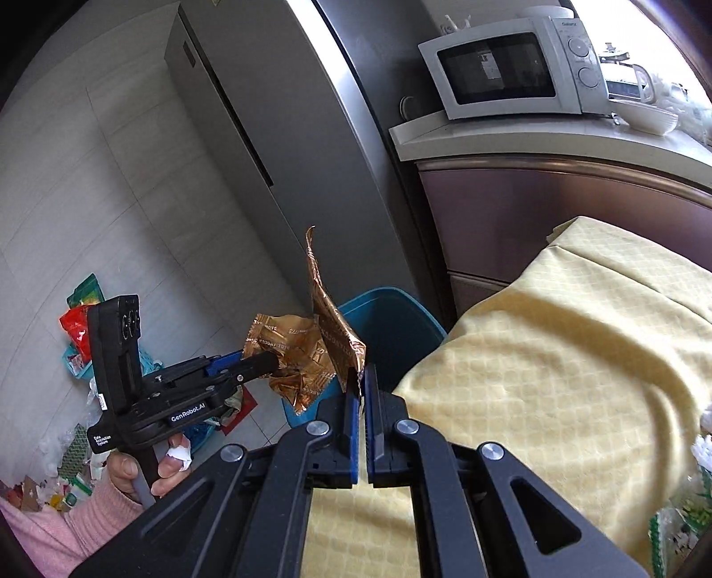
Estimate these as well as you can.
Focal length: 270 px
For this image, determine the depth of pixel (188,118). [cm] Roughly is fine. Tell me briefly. Depth: 89 centimeters.
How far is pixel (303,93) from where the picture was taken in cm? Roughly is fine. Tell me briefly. 48 centimeters or so.
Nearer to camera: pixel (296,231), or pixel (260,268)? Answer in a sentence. The closer one is pixel (296,231).
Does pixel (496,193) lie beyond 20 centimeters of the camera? Yes
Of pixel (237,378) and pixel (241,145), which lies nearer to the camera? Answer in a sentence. Pixel (237,378) is in front.
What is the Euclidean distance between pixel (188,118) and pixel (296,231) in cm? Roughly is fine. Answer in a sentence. I'd say 87 centimeters.
